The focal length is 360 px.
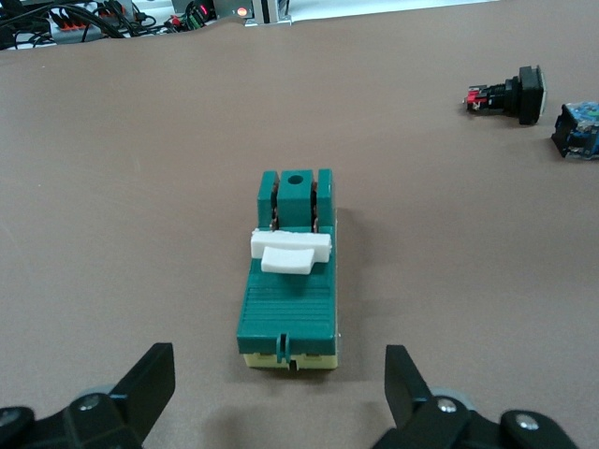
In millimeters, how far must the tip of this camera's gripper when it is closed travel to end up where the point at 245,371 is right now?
21

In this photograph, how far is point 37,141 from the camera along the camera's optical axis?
1.247ft

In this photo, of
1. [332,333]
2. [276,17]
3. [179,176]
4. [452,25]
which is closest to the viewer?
[332,333]

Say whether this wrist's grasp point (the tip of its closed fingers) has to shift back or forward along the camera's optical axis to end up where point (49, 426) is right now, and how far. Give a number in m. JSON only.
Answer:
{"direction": "back", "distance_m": 0.061}

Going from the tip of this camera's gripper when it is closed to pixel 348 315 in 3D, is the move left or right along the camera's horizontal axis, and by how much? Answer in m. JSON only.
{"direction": "right", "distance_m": 0.035}

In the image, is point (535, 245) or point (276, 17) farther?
point (276, 17)

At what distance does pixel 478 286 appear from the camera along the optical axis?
7.84 inches

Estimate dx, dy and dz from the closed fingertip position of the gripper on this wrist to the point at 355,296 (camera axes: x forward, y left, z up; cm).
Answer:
(3.7, -4.0, 2.5)

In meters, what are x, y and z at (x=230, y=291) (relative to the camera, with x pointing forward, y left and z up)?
(0.212, 0.042, -0.037)

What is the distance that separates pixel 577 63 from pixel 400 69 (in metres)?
0.192

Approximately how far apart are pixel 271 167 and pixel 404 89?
0.192 metres

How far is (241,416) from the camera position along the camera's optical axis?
0.160 metres

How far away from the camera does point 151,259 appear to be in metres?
0.237

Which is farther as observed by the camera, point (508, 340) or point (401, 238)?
point (401, 238)

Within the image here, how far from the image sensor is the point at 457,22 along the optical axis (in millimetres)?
547

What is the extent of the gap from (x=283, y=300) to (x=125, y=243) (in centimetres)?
14.3

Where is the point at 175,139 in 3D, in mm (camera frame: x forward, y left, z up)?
(355, 124, 87)

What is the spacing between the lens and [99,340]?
7.69 inches

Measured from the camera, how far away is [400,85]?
0.402 meters

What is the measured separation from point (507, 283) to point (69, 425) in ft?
0.670

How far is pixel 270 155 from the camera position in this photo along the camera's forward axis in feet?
1.041

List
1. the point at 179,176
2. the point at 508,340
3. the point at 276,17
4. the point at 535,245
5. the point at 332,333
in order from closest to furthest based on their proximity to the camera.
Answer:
1. the point at 332,333
2. the point at 508,340
3. the point at 535,245
4. the point at 179,176
5. the point at 276,17

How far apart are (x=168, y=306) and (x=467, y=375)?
160mm

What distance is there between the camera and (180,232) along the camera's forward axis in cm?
25.4

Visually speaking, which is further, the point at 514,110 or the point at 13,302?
the point at 514,110

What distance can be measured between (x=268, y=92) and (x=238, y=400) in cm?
34.7

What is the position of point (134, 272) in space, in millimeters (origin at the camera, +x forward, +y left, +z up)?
(230, 107, -28)
